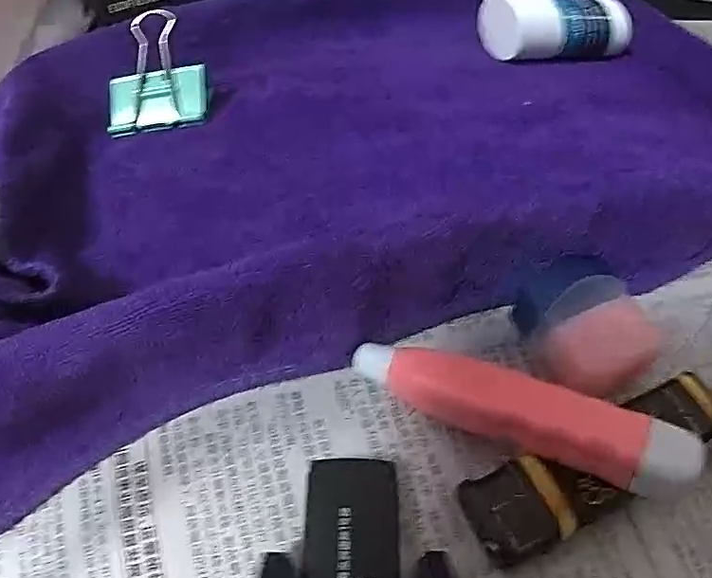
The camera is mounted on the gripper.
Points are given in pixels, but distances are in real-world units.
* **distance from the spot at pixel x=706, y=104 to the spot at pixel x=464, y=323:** 20.7 cm
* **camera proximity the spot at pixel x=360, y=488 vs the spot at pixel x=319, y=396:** The spot at pixel x=360, y=488
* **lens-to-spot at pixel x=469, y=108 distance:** 24.0 cm
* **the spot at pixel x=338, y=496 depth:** 12.0 cm
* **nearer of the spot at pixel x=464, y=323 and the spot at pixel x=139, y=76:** The spot at pixel x=464, y=323
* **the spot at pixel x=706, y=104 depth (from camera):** 25.3 cm
